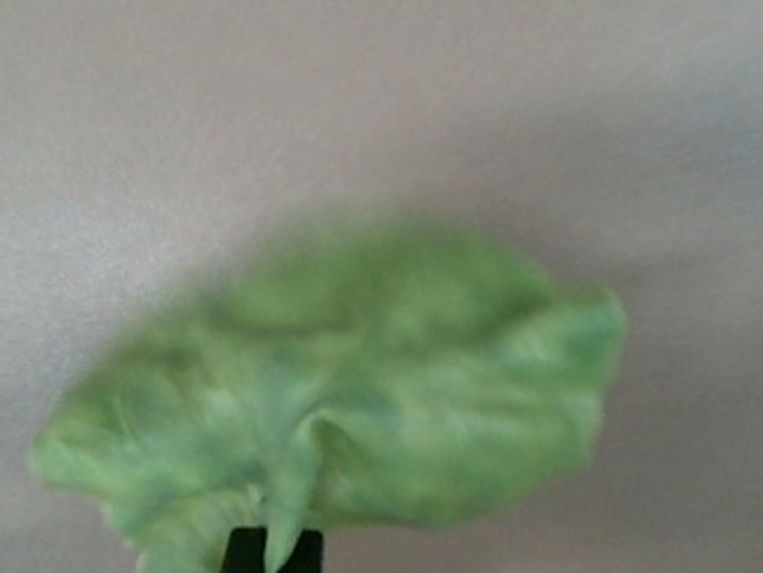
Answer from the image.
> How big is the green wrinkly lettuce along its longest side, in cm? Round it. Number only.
12
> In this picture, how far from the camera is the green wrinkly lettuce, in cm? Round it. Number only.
17
